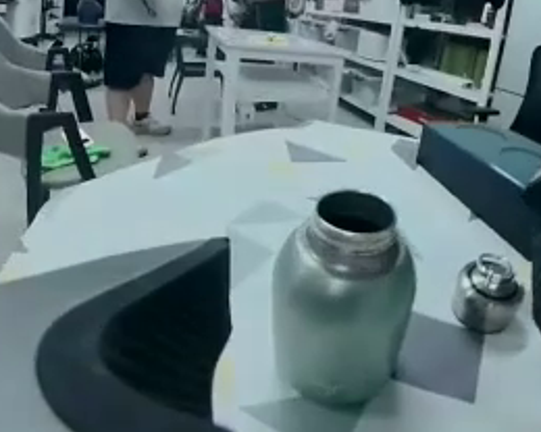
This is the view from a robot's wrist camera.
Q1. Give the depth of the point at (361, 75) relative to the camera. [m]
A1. Around 2.69 meters

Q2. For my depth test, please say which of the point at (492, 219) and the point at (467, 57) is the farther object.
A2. The point at (467, 57)

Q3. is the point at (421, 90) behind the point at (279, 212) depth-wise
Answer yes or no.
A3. Yes

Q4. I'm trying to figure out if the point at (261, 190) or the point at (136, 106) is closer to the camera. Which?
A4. The point at (261, 190)

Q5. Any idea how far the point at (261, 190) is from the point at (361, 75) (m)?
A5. Around 2.75 meters

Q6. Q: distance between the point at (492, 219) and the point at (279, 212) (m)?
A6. Around 0.24 meters

